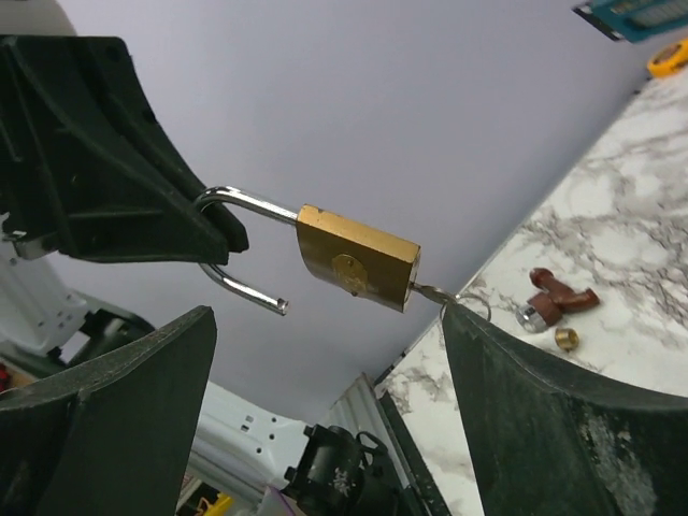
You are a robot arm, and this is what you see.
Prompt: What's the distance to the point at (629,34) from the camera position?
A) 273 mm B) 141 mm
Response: A

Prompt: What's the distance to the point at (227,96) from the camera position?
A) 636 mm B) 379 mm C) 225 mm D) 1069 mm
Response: A

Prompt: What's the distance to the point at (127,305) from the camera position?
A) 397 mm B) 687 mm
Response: B

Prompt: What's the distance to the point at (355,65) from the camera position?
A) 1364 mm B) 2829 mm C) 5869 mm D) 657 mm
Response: D

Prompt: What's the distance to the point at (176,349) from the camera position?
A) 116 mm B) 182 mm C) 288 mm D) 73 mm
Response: A

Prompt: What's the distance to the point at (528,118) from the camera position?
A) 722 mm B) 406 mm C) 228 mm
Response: A

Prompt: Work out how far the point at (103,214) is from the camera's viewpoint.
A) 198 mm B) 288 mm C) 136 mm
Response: A

